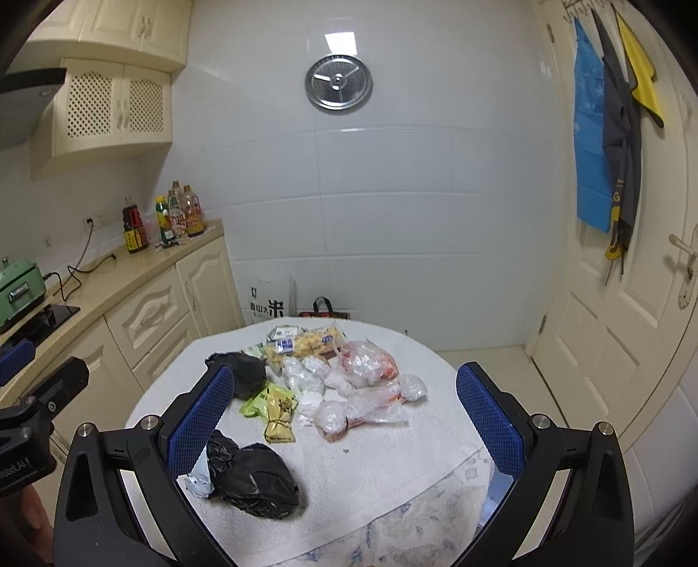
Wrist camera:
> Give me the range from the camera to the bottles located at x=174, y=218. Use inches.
About 40.6 in
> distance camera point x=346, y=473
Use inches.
About 10.1 in
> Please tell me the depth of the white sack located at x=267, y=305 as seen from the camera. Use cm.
About 126.9 cm
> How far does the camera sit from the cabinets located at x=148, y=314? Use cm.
About 74.8 cm
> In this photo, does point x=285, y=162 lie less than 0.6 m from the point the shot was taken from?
No
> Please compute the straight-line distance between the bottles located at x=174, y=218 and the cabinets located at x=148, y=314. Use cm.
About 50.7 cm
